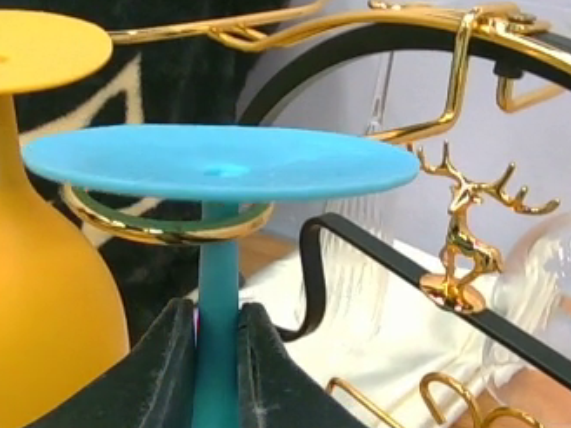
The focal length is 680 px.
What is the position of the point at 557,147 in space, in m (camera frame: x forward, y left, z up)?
(0.538, -0.211, 0.052)

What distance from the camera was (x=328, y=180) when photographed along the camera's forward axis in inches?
4.75

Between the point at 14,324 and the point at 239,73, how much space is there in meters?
0.316

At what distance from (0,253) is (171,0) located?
0.855 feet

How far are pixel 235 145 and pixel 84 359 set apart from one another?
0.478ft

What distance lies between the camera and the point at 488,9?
0.193 m

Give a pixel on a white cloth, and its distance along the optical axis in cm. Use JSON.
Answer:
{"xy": [401, 340], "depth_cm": 48.1}

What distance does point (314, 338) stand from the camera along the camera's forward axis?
0.483 metres

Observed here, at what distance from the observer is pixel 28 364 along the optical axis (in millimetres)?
240

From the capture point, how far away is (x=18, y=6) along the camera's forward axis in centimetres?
40.6

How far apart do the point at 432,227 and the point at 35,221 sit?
16.52 inches

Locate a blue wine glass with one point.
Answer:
[218, 166]

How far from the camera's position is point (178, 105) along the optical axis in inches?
18.10

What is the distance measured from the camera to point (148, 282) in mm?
455

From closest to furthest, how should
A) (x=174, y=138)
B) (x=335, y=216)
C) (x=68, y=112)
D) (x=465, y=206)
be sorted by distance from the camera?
(x=174, y=138) → (x=465, y=206) → (x=335, y=216) → (x=68, y=112)

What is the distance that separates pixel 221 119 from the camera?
19.84 inches

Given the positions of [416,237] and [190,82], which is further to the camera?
[416,237]

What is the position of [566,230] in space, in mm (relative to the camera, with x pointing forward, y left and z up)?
(308, -125, -8)

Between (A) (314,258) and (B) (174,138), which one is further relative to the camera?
(A) (314,258)

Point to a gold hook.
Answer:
(166, 221)
